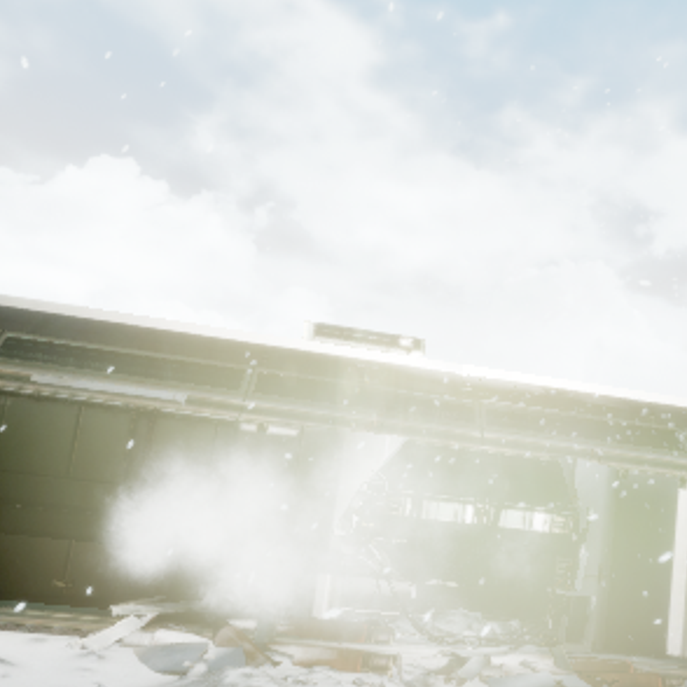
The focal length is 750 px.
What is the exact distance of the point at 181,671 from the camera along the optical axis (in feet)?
27.2

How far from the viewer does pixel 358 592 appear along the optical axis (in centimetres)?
1630

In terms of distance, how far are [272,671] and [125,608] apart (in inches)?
91.2

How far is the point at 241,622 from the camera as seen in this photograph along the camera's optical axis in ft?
31.7

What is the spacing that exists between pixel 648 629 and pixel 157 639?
6899 millimetres

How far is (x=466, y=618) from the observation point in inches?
430

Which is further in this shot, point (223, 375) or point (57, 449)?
point (223, 375)

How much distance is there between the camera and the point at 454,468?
1803 cm

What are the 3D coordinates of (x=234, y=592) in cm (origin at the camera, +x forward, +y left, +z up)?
(1047, 144, -350)

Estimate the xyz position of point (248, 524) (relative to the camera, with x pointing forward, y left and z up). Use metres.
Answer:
(10.64, 1.25, -2.60)

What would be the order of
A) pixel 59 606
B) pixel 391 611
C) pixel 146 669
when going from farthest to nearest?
pixel 391 611 > pixel 59 606 > pixel 146 669

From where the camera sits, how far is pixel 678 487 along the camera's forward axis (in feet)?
35.4

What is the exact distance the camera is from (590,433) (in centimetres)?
1622

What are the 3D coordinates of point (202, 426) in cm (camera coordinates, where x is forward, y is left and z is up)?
(1067, 186, -122)

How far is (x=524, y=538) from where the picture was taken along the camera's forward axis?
61.2 feet

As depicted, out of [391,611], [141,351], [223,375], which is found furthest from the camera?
[223,375]

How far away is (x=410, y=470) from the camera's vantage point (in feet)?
62.0

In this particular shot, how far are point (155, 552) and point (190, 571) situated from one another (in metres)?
0.52

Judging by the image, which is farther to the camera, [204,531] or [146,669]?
[204,531]

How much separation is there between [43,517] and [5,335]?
3005mm

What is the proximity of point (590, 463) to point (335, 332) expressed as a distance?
7.85 m

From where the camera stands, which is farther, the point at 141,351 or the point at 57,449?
the point at 141,351

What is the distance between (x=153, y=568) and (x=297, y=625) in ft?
6.95
